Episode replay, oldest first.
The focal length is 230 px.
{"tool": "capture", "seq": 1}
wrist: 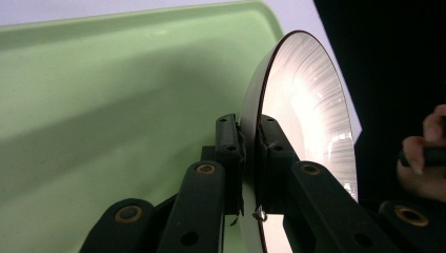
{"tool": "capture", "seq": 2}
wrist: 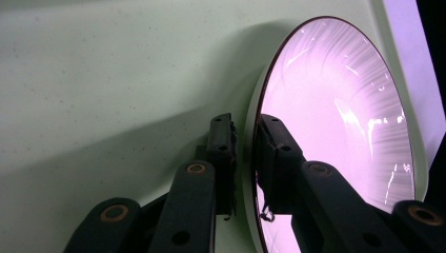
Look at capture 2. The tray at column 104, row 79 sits 8.9 centimetres from the camera.
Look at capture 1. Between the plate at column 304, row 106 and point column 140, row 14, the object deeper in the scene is the plate at column 304, row 106.
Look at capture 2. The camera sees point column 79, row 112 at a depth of 8.3 centimetres.
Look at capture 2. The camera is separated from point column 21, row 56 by 7.5 centimetres.
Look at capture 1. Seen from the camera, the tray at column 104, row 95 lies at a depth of 15.0 centimetres.
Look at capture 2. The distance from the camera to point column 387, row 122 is 18.9 centimetres.
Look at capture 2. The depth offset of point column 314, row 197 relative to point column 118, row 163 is -2.9 centimetres.
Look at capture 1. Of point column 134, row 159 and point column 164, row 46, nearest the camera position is point column 134, row 159.
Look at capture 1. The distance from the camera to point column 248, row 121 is 10.0 centimetres.
